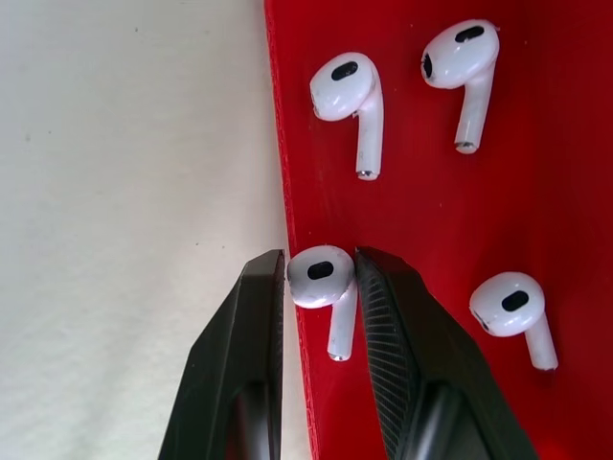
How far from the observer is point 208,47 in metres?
0.114

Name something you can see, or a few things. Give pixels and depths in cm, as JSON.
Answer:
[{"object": "red tray", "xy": [421, 212], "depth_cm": 10.7}]

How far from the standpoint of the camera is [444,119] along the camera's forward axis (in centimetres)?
10.8

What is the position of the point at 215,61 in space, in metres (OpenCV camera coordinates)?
(-0.026, -0.051, 0.114)

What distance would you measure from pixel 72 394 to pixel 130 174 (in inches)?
2.78

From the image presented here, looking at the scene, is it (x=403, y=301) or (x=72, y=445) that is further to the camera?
(x=72, y=445)

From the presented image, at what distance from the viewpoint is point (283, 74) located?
11.2 cm

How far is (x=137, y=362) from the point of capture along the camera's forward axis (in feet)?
0.384

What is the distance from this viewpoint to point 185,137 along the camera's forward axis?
4.50 inches

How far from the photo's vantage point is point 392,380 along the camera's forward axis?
2.70 inches

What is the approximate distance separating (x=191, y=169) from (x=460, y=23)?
84 mm

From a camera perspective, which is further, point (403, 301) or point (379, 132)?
point (379, 132)

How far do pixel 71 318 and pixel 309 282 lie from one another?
78mm

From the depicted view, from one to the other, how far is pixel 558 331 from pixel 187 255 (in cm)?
10.7

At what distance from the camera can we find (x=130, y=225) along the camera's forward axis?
115mm

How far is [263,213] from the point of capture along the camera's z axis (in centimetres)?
11.5

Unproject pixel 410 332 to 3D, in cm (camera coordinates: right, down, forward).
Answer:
(1.9, 1.7, 6.4)
